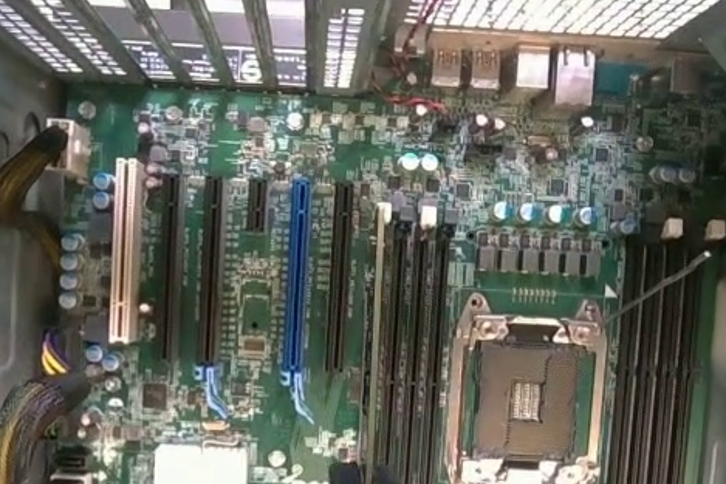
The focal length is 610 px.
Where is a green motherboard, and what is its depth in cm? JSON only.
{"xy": [321, 237], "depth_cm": 29.3}
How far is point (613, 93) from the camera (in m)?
0.291
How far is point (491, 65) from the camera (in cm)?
27.4
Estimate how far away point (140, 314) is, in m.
0.294
